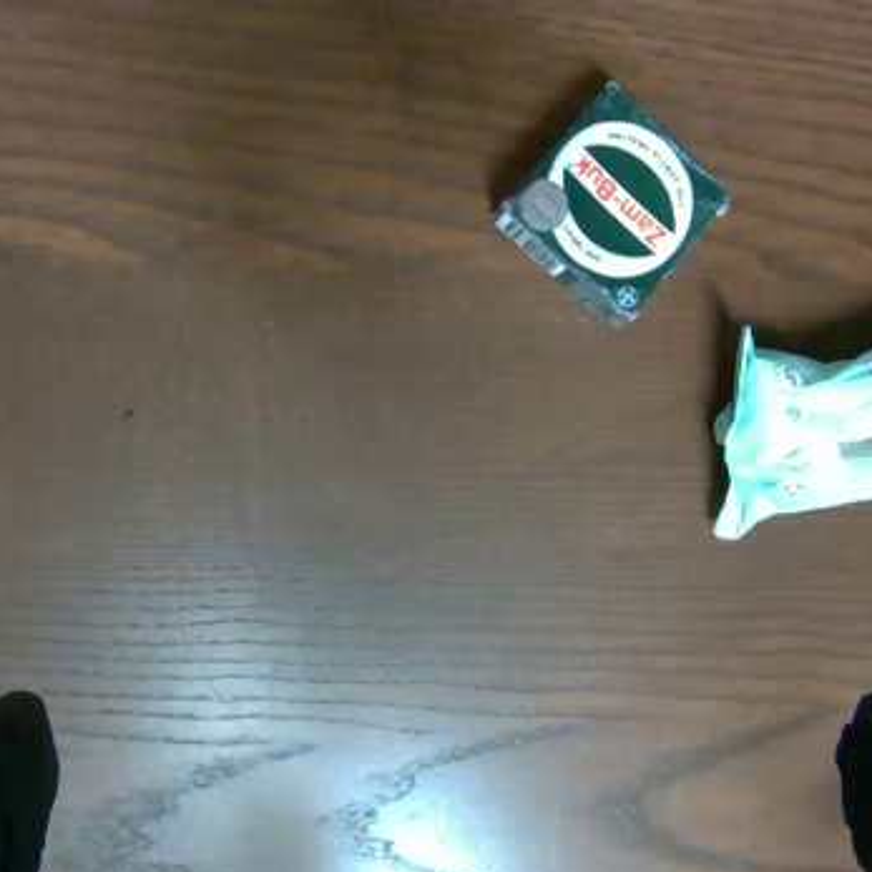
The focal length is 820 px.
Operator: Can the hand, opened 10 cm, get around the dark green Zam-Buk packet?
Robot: Yes.
